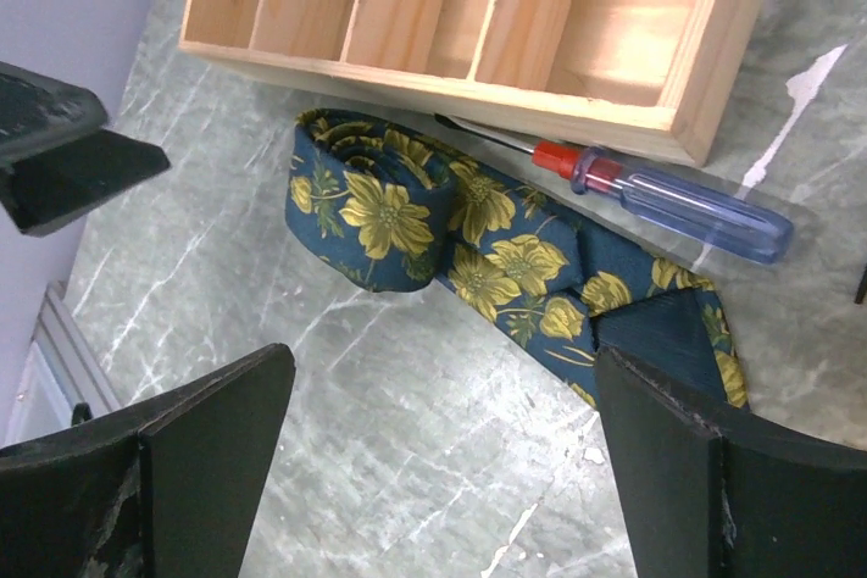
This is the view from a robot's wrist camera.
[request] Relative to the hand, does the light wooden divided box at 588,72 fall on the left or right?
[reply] It's right for the light wooden divided box at 588,72.
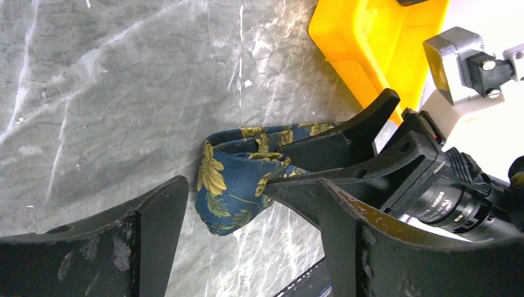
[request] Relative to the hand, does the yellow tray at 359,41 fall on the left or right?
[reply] It's right for the yellow tray at 359,41.
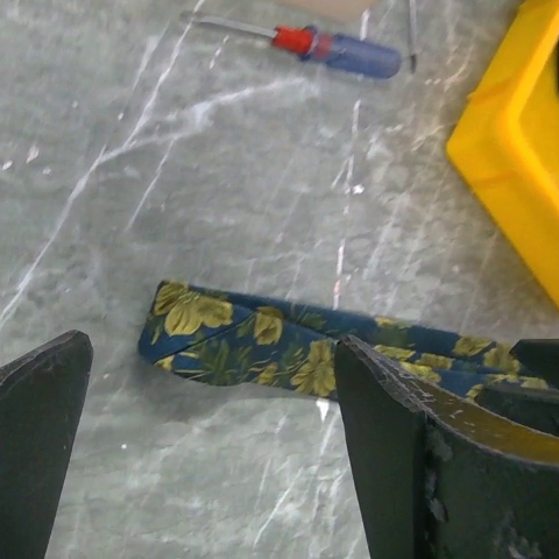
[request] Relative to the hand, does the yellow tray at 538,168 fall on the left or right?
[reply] It's right for the yellow tray at 538,168.
